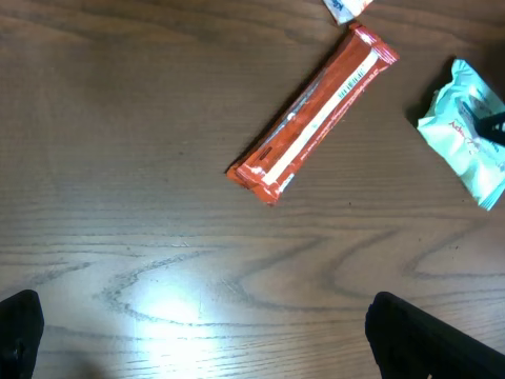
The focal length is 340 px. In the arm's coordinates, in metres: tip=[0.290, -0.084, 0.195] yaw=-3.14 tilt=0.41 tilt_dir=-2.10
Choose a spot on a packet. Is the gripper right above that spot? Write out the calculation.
Packet: at (486, 163)
Where the gripper would land: (149, 204)
Gap right in the picture ≈ 0.337 m
Gap up in the picture ≈ 0.037 m
Picture right, in the arm's axes = (cos(yaw), sin(yaw)) = (cos(-3.14), sin(-3.14)) = (-1.000, -0.002)
Picture up, in the arm's axes = (-sin(yaw), cos(yaw)) = (0.002, -1.000)
Move = gap right × picture right + gap up × picture up = 0.337 × (-1.000, -0.002) + 0.037 × (0.002, -1.000) = (-0.337, -0.038) m
New position = tip + move = (0.290, -0.084) + (-0.337, -0.038) = (-0.047, -0.122) m
Distance to move = √((-0.337)² + (-0.038)²) = 0.339 m
Lined up (within 0.02 m)? 0.339 ≥ 0.02, so no
